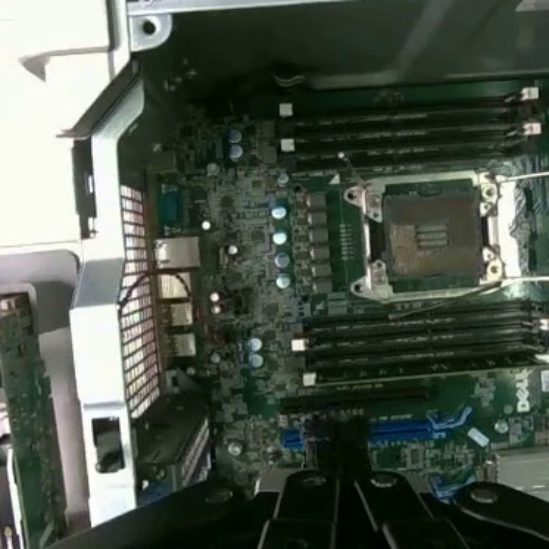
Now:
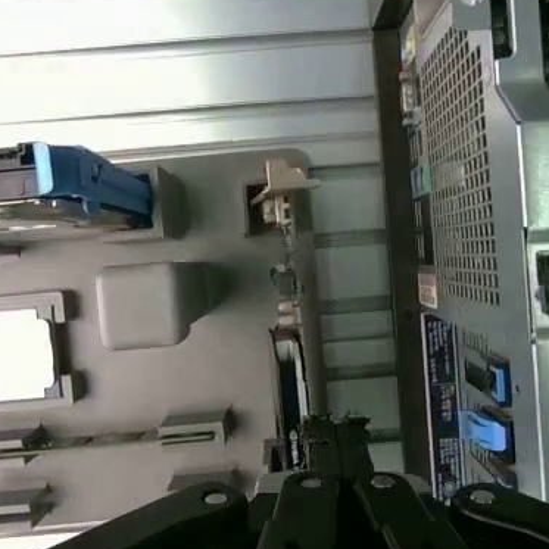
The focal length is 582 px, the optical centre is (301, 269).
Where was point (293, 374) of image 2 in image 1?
[5, 479]
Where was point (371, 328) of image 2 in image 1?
hidden
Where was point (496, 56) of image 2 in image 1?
[83, 237]
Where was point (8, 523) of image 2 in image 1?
out of view
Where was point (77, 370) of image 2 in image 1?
out of view
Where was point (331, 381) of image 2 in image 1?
hidden
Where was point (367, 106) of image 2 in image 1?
hidden
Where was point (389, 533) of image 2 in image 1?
on the gripper
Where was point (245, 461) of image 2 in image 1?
hidden
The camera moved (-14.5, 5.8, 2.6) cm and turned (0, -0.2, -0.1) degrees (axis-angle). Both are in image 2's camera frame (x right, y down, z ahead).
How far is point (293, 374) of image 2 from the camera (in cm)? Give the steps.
Match in image 1: (5, 479)
Lens distortion: small
Without the rotation = (5, 479) rotated by (0, 0.2, 0.1) degrees = (7, 478)
Shift in x = 7 - 293 = -286 px
Pixels from centre = 7 - 301 = -294 px
Depth = (focal length * move right - pixels from centre * move ahead) / shift = (582 * (-14.5) - (-294) * 2.6) / (-286) = (-8439 - (-764.4)) / (-286) = -7674.6 / (-286) = 26.8 cm
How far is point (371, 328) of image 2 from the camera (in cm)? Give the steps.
Match in image 1: hidden, so can't triangulate
Estimated depth ~ 34.5 cm
